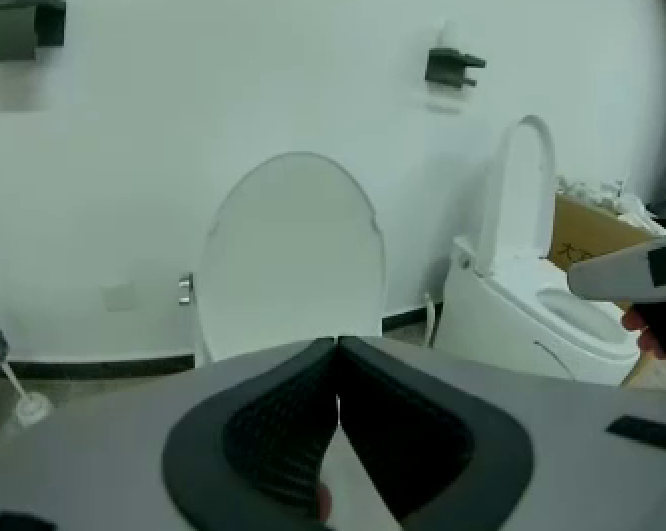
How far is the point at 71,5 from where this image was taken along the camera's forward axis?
1.166ft

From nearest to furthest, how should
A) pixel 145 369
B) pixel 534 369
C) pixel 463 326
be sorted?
pixel 534 369
pixel 145 369
pixel 463 326

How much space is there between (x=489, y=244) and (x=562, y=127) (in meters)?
0.915

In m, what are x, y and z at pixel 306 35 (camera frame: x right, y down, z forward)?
(-0.062, -0.543, 0.591)

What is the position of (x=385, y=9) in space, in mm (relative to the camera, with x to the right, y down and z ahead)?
(145, -665, 617)

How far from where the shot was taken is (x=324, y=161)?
0.491 m

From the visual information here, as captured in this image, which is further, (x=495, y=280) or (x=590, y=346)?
(x=495, y=280)

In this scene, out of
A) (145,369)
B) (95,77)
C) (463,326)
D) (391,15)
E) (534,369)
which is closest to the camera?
(95,77)

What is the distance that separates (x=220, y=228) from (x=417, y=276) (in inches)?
36.14

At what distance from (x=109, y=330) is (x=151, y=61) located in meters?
0.754

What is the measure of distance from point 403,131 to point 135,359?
1.098 m

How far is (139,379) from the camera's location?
92.3cm

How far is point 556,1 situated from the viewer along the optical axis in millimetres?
801

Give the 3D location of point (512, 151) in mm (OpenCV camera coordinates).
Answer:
(581, -342, 853)

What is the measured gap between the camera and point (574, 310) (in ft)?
2.955

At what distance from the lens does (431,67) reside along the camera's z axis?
0.748 metres

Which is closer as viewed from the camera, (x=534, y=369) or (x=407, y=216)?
(x=534, y=369)

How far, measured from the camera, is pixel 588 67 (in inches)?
42.42

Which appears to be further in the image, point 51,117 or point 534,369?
point 534,369

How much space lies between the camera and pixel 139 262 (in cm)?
73.1

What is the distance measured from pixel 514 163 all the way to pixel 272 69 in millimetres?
806

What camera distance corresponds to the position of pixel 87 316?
750mm

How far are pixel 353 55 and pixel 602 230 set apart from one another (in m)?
1.262
